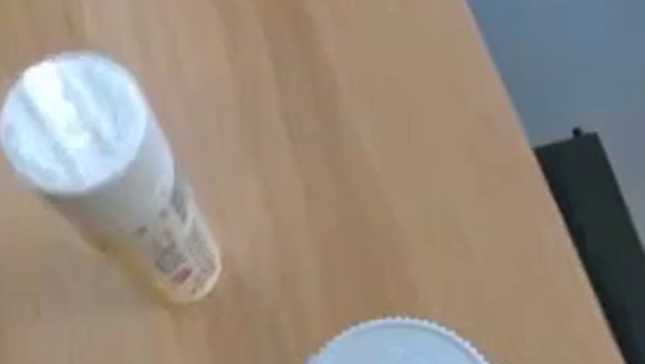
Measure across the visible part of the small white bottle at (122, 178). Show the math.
True size ≈ 1.6 cm
Endpoints: (60, 210), (169, 155)
Size in the image = √((169 − 60)² + (210 − 155)²) = 122 px
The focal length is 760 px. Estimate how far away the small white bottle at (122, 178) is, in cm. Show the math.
Distance = focal length × true size ÷ size in the image = 760 × 1.6 ÷ 122 = 10.0 cm
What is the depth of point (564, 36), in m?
1.277
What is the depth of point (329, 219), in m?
0.162
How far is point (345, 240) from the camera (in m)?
0.161
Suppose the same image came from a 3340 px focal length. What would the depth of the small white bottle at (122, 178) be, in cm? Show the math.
Distance = focal length × true size ÷ size in the image = 3340 × 1.6 ÷ 122 = 43.8 cm
